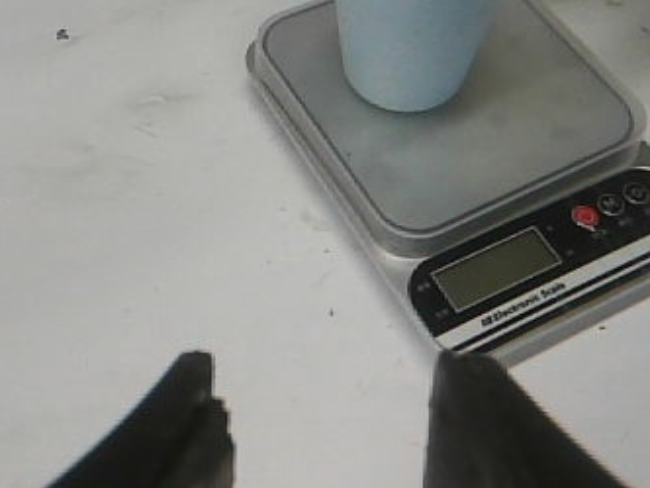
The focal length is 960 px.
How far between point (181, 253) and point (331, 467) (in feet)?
0.389

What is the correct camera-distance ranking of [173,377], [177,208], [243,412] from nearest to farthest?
1. [173,377]
2. [243,412]
3. [177,208]

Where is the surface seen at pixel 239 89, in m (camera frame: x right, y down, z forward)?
(-0.043, -0.079, 0.487)

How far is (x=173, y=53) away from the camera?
50.0 centimetres

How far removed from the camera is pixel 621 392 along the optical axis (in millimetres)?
400

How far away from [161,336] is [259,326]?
0.041 m

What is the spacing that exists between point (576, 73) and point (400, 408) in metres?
0.182

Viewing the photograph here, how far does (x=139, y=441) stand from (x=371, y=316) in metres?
0.321

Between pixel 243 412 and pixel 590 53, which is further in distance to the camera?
pixel 590 53

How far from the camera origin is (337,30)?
45.7 cm

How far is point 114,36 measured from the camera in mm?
506

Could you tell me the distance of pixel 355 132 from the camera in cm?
42.6

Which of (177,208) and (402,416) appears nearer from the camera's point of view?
(402,416)

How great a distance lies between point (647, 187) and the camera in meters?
0.434

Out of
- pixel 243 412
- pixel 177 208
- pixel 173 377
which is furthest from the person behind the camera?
pixel 177 208

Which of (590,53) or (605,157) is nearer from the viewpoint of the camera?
(605,157)

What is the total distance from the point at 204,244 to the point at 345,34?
11.3 centimetres

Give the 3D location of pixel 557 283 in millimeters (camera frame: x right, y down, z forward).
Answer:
(98, 16, 405)

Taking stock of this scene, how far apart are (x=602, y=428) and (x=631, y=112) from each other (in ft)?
0.479

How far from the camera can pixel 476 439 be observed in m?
0.104

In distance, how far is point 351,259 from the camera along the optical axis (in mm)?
431

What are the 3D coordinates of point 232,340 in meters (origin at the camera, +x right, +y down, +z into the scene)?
(-0.039, 0.040, 0.408)

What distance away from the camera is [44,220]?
43.9cm
